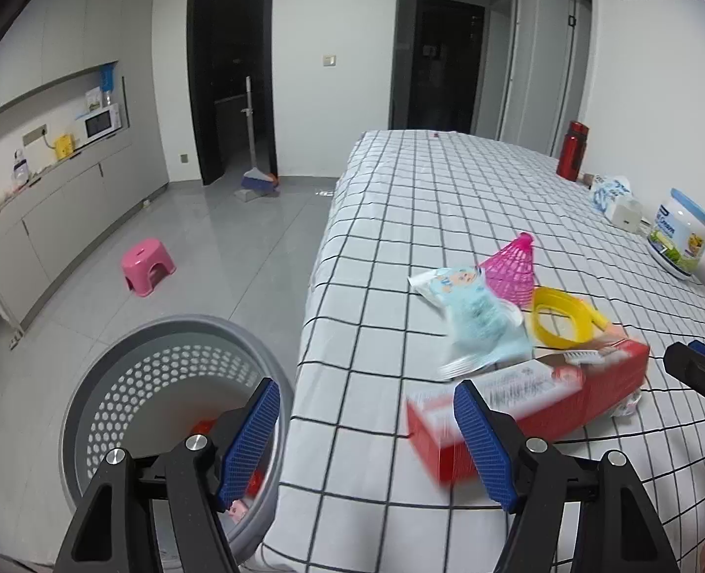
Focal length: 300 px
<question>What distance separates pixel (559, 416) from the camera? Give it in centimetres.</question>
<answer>14 centimetres.</answer>
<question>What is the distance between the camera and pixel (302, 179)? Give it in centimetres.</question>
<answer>249 centimetres.</answer>
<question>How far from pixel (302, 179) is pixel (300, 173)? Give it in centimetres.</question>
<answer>7 centimetres.</answer>
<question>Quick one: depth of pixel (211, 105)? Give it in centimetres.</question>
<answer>226 centimetres.</answer>
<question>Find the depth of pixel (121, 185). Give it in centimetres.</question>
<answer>194 centimetres.</answer>
